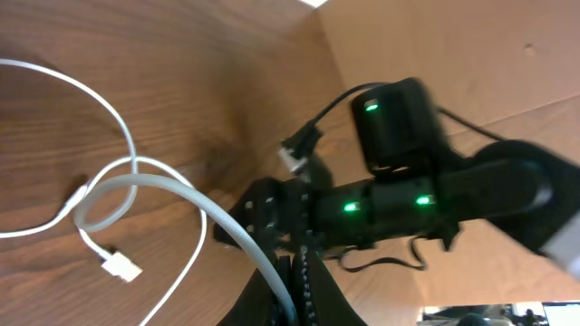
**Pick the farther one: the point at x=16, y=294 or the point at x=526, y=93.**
I think the point at x=526, y=93.

